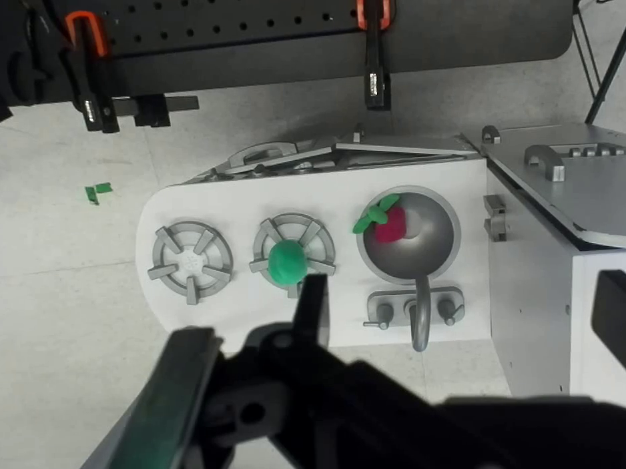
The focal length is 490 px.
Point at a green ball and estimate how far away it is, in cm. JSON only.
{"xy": [288, 262], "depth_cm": 71.3}
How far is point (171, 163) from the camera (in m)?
1.262
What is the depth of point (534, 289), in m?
0.508
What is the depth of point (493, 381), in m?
1.380
